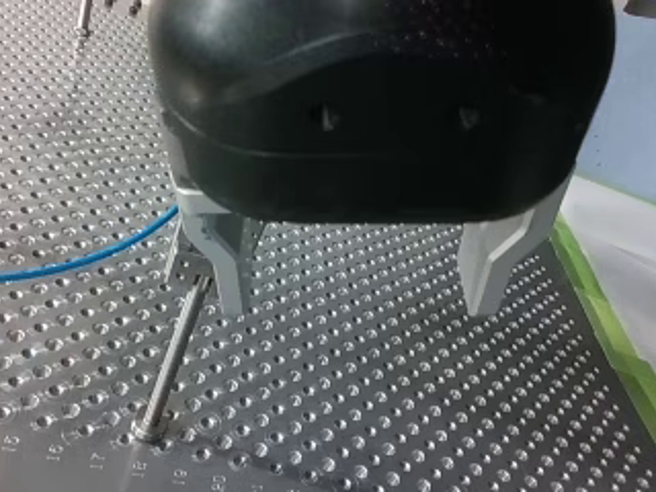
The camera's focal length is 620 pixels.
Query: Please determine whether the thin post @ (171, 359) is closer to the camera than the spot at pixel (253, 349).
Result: yes
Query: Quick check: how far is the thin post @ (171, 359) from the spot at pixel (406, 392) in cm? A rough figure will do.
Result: about 18 cm
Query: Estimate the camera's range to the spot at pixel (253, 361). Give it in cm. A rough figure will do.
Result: about 39 cm
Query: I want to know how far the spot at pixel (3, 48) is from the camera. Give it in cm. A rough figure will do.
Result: about 58 cm
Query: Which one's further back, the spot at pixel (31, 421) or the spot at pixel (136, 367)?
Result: the spot at pixel (136, 367)
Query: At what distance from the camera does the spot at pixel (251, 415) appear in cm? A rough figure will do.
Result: about 36 cm
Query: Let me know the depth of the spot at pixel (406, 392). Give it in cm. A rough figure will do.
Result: about 42 cm
